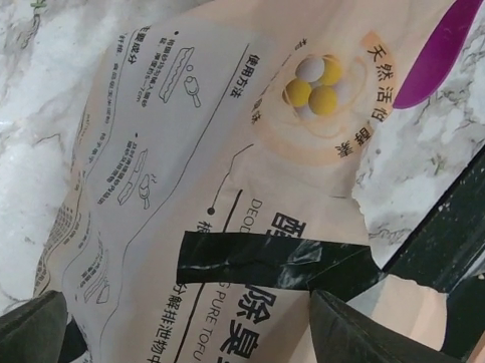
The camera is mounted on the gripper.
Operator: If this photo were printed on thin paper and viewed from the back against a light, which side would the magenta scoop located at (x=436, y=60) be on, left or right?
Robot: Left.
Operator: Starting from the centre of the picture, which direction leads toward the magenta scoop located at (x=436, y=60), left or right?
Robot: Right.
